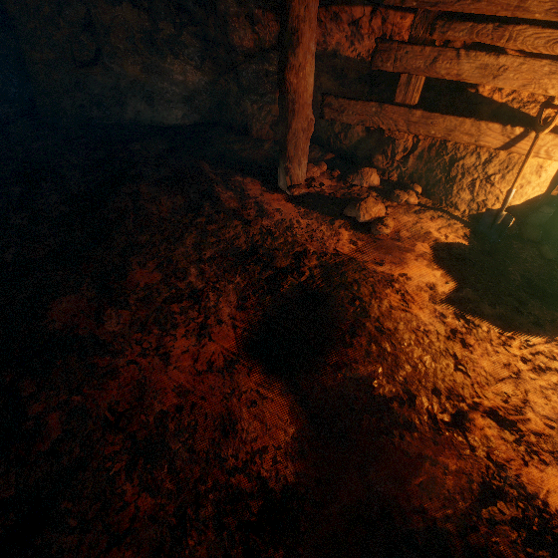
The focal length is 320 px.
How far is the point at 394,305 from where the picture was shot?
8.55 feet

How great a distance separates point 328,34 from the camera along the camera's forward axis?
3.53 m

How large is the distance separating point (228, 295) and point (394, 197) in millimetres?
2348

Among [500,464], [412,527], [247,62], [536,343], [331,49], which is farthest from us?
[247,62]

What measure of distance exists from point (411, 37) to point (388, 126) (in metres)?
0.76

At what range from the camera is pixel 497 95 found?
3078mm

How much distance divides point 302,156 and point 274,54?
1.30 metres

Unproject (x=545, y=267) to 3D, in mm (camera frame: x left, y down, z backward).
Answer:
(-2648, -117, -3088)

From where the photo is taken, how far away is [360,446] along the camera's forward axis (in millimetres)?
1995

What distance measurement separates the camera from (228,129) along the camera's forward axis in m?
4.92

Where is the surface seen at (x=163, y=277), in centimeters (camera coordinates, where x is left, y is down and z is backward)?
(105, -2, -296)

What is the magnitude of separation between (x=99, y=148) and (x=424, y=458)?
510cm

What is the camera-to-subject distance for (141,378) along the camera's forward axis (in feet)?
7.75

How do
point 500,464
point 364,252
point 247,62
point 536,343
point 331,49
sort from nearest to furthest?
point 500,464
point 536,343
point 364,252
point 331,49
point 247,62

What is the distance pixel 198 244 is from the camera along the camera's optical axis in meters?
3.26

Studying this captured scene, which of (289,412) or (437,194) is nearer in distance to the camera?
(289,412)

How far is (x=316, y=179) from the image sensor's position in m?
4.18

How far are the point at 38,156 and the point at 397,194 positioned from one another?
4.67 metres

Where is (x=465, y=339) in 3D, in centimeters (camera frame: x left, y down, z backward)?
(-147, 47, -247)

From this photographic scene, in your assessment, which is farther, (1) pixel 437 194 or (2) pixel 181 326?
(1) pixel 437 194

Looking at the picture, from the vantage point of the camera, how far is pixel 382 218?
3489 millimetres

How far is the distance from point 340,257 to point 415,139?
187 centimetres

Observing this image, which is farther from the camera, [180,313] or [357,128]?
[357,128]
